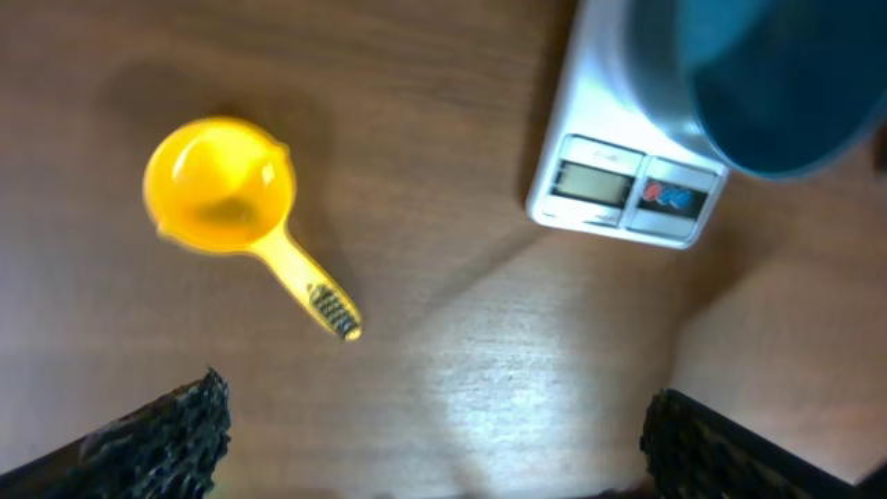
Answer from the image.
1. Is the scale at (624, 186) less than 200 millimetres from the gripper's fingertips?
1: Yes 2: No
2
